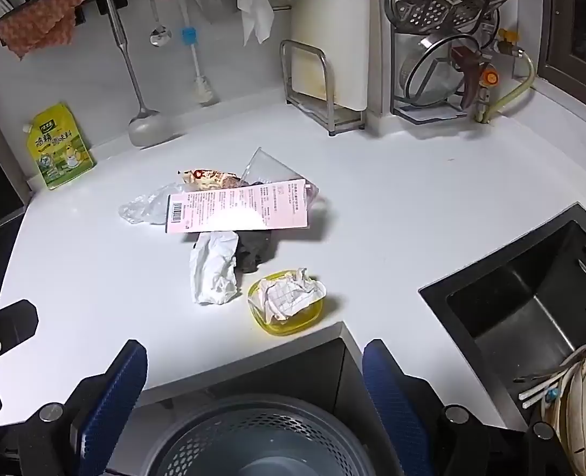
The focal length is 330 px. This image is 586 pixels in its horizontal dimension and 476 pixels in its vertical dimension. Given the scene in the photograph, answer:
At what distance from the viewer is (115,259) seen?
0.424 meters

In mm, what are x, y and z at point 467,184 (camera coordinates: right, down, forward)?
(293, -94, 494)

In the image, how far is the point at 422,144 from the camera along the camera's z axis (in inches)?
23.18

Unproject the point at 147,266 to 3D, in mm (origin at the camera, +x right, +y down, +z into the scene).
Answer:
(-193, 36, 410)

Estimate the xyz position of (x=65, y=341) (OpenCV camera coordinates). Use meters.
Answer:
(-0.281, 0.125, 0.325)

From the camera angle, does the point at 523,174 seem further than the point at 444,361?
Yes

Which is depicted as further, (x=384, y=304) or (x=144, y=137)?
(x=144, y=137)

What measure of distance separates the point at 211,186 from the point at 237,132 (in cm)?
22.3

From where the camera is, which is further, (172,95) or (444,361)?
(172,95)

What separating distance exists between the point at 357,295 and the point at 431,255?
0.116m

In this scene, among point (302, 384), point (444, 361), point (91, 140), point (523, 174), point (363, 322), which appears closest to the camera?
point (444, 361)

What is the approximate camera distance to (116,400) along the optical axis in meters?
0.080

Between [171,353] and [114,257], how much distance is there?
196 mm

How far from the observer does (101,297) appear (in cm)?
37.5

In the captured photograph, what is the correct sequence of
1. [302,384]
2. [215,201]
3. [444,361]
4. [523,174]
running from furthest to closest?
[523,174]
[302,384]
[215,201]
[444,361]

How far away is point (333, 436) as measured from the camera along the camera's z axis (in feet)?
1.036

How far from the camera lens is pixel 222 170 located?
560mm

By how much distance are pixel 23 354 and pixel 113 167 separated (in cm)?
44.4

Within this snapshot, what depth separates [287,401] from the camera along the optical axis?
0.335 m

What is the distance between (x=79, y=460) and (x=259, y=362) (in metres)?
0.284

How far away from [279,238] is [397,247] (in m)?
0.151

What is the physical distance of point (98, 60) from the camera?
1.746ft

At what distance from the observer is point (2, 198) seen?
0.523 m
